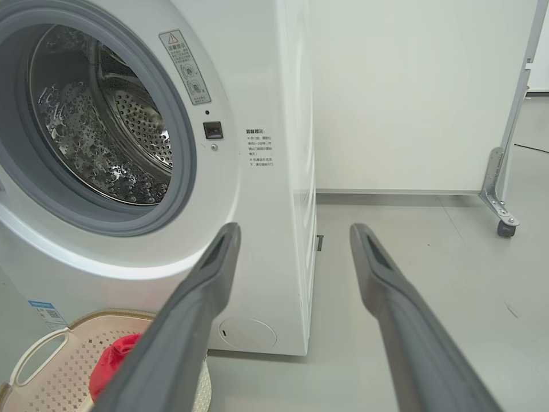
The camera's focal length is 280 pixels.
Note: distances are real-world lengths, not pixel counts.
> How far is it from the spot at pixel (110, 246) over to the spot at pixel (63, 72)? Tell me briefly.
Somewhere around 33.5 cm.
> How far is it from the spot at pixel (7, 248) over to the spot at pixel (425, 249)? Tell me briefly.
Somewhere around 93.5 cm.
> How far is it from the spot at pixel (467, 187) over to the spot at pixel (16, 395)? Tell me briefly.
Somewhere around 116.2 cm.
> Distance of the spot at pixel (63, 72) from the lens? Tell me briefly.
Close to 52.8 cm.
